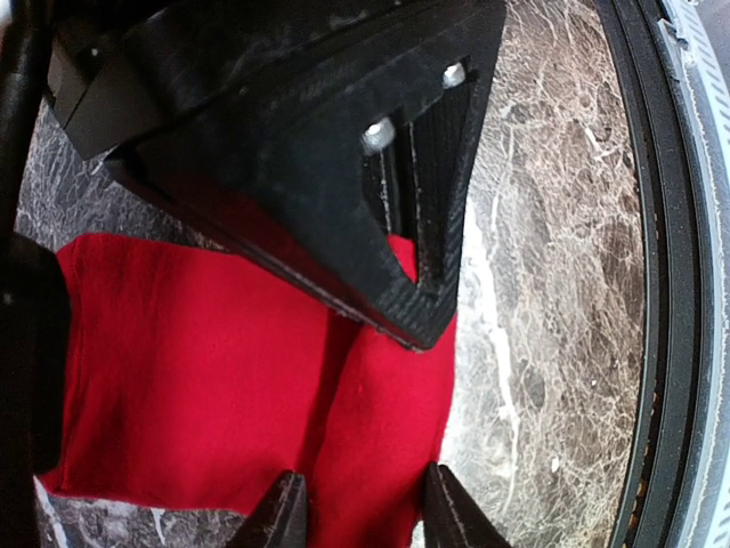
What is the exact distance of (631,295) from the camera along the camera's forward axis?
5.23 inches

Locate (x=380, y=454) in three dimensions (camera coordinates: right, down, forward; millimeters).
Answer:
(6, 41, 84)

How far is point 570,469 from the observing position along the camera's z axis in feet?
0.394

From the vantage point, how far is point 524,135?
0.443 feet

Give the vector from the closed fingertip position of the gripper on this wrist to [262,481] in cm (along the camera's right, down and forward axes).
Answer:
(-2.9, 0.8, 1.1)

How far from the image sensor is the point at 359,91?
38 mm

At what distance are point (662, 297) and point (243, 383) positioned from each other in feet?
0.557

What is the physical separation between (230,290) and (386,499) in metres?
0.070

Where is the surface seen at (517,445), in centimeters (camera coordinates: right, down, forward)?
(5.6, 5.9, 11.9)

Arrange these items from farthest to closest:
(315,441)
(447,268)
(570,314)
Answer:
(570,314) > (315,441) > (447,268)

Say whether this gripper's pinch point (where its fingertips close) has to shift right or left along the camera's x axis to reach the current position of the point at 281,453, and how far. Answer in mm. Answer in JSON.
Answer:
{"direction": "left", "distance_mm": 23}

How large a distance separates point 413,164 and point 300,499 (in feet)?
0.257

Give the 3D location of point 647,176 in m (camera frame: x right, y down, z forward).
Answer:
(0.135, -0.046, 0.142)

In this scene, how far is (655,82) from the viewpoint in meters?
0.155

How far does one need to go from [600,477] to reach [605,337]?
0.189 ft

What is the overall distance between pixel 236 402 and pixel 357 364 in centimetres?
4.0

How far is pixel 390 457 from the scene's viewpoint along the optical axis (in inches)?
3.32

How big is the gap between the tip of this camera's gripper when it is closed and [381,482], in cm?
0.9

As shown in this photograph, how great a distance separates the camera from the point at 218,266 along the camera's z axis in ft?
0.359

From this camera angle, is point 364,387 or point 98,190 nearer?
point 364,387

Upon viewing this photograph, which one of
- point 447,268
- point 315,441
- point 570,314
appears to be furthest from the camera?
point 570,314

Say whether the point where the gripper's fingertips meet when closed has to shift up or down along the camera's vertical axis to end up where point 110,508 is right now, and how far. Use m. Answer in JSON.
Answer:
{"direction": "down", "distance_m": 0.027}

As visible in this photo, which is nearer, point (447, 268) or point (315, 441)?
point (447, 268)

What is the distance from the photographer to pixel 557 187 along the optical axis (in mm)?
134

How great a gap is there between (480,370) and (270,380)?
6.6 cm

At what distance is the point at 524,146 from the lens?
0.134 metres

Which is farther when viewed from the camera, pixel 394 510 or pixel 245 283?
pixel 245 283
